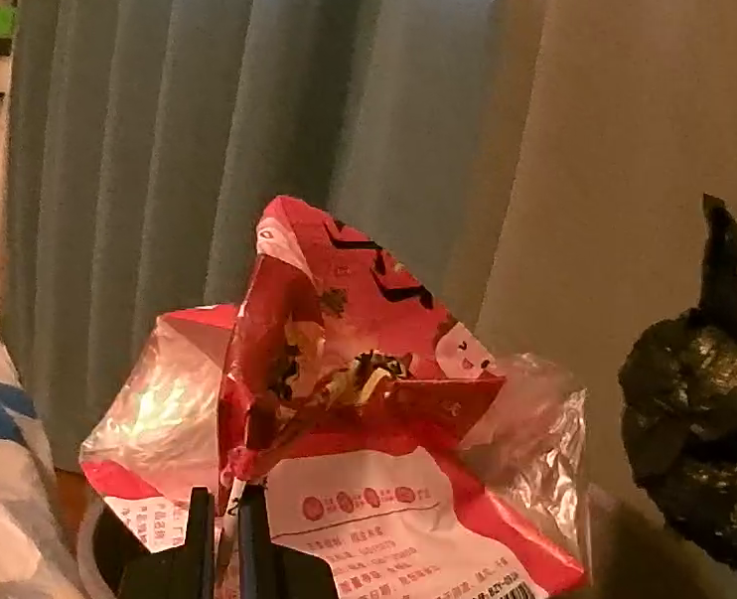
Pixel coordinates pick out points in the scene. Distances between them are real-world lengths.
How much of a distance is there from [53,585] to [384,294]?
16.3 centimetres

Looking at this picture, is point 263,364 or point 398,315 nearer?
point 263,364

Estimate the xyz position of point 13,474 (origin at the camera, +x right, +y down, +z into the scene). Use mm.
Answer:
(-158, 78, 231)

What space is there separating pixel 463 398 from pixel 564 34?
0.297 meters

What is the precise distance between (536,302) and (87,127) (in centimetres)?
65.7

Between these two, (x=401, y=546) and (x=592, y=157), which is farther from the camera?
(x=592, y=157)

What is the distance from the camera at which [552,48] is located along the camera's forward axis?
0.362 meters

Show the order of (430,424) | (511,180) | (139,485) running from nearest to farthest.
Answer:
(139,485)
(430,424)
(511,180)

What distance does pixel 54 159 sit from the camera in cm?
82.7

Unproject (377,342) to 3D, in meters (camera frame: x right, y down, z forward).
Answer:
(0.002, 0.010, 0.149)

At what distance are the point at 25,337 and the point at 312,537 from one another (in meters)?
1.119

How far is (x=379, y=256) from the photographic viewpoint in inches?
6.40

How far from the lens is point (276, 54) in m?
0.513

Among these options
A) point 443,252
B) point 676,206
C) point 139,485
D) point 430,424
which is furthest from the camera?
point 443,252

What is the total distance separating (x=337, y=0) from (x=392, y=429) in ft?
1.575

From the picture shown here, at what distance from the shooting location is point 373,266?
159 millimetres

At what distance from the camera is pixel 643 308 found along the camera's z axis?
0.334 metres

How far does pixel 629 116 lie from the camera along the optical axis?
333 mm

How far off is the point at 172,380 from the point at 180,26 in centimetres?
55.5

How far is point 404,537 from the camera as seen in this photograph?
145 mm

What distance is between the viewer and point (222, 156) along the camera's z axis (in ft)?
1.933

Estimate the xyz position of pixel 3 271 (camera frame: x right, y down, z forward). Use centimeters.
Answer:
(-74.9, -7.3, 109.7)

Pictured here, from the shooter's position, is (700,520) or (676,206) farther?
(676,206)
